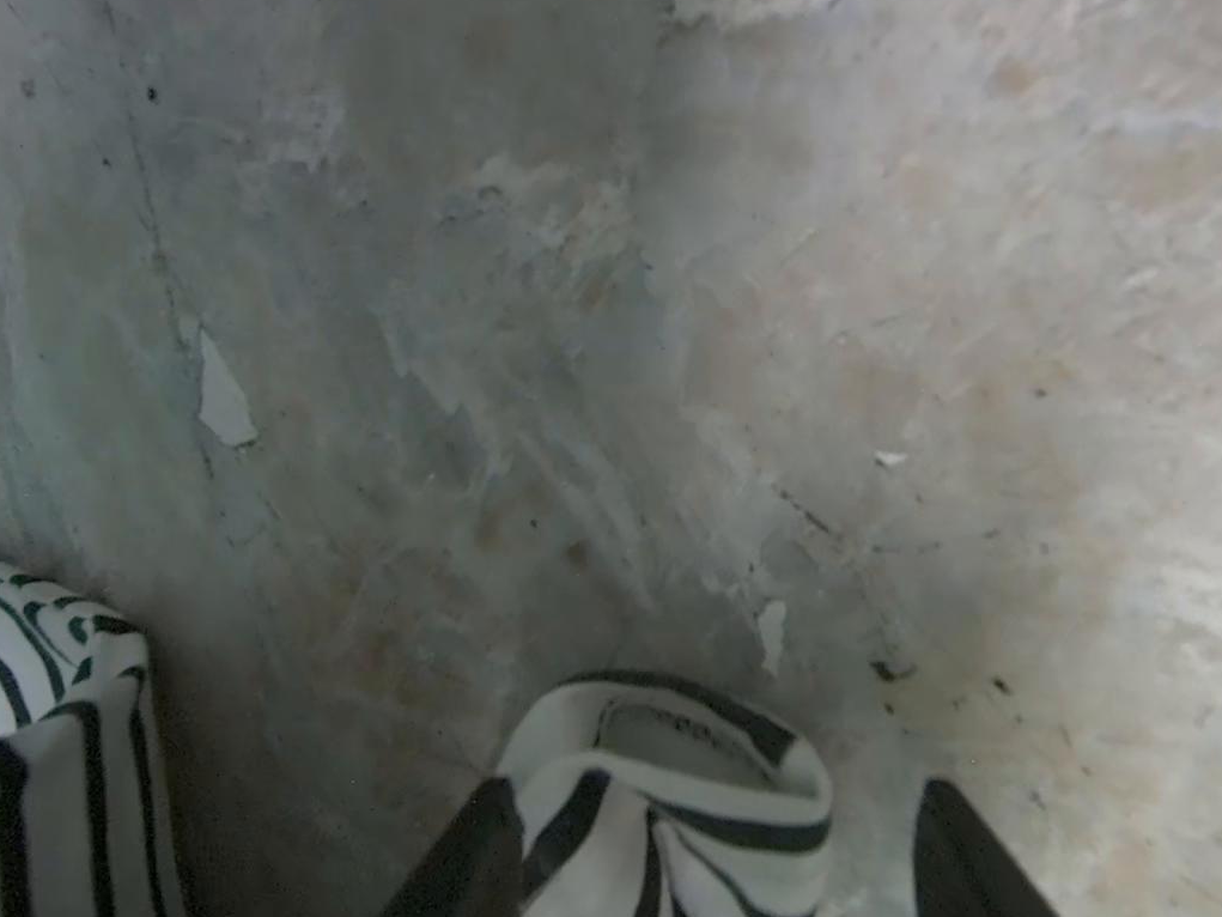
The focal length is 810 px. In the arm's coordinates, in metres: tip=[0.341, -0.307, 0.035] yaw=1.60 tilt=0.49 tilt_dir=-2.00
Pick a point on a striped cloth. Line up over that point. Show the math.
Striped cloth: pixel (667, 864)
Spot straight below the gripper: (793, 677)
Error right in the image ~ -0.011 m
Error up in the image ~ -0.018 m
Image right, in the arm's axes = (cos(yaw), sin(yaw)) = (cos(1.60), sin(1.60)) = (-0.029, 1.000)
Image up, in the arm's axes = (-sin(yaw), cos(yaw)) = (-1.000, -0.029)
Move = error right * image right + error up * image up = -0.011 * (-0.029, 1.000) + (-0.018) * (-1.000, -0.029) = (0.018, -0.010) m
New position = tip + move = (0.341, -0.307) + (0.018, -0.010) = (0.359, -0.317) m
Distance to move = sqrt(0.018**2 + (-0.010)**2) = 0.021 m
Lined up before the move (within 0.02 m)? 0.021 >= 0.02, so no
